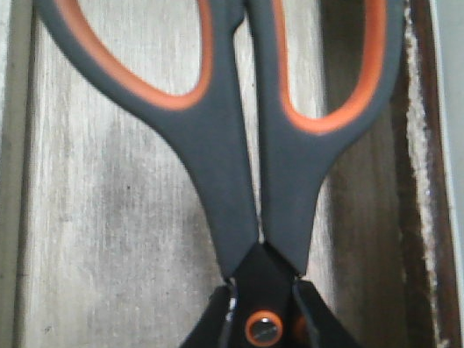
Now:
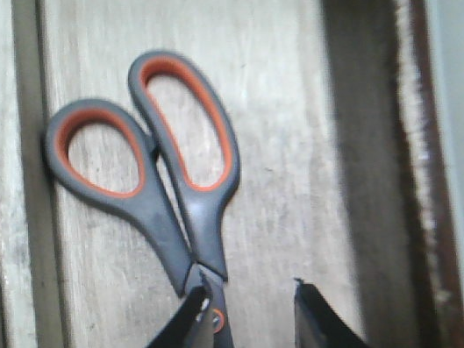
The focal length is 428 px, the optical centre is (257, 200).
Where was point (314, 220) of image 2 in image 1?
hidden
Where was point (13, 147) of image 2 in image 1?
out of view
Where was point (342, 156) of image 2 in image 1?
[333, 184]
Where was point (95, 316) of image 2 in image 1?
[52, 319]
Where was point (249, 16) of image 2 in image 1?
hidden
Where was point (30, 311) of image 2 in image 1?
out of view
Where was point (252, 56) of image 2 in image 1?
hidden
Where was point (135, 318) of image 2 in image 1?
[96, 326]
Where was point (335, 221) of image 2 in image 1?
[318, 248]
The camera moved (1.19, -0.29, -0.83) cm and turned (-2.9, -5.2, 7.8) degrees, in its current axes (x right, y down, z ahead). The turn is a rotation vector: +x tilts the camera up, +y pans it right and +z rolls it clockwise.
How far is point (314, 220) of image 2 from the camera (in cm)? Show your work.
In image 1: hidden, so can't triangulate
Depth by eye ≈ 21.2 cm
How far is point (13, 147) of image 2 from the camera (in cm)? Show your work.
In image 1: out of view, so can't triangulate
Depth by eye ≈ 16.3 cm
